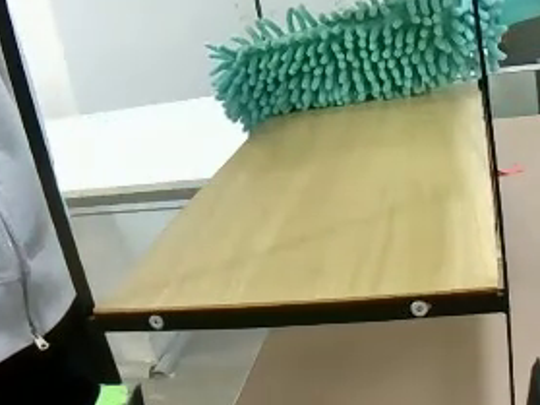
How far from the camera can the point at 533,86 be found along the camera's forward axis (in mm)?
2464

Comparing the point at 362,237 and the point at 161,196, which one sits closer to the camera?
the point at 362,237

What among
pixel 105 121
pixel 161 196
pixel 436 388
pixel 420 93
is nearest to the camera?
pixel 436 388

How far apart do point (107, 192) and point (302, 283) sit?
84.1 cm

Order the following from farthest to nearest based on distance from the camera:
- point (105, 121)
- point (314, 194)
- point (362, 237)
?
point (105, 121), point (314, 194), point (362, 237)

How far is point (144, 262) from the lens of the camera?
15.20 inches

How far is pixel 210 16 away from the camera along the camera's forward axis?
2.597 meters

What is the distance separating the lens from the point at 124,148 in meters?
1.325

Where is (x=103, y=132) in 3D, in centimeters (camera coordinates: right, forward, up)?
(-36.5, 150.3, 15.1)

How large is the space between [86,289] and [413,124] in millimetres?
296

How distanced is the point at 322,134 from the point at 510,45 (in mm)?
1588

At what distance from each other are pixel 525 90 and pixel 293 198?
2.288 m

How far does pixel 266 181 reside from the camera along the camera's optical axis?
476 millimetres

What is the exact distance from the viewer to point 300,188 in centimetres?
44.8

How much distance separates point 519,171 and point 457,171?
44.4 centimetres

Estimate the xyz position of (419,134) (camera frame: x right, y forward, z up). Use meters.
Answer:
(0.110, 0.508, 0.050)

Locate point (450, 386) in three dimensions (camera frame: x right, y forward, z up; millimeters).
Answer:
(129, 482, -133)

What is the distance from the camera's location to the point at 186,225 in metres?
0.426

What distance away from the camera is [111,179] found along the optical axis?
1.161 metres

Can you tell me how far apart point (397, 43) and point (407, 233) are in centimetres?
29.8

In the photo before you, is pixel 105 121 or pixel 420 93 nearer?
pixel 420 93

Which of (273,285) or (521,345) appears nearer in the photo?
(273,285)

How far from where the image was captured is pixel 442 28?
57.6cm
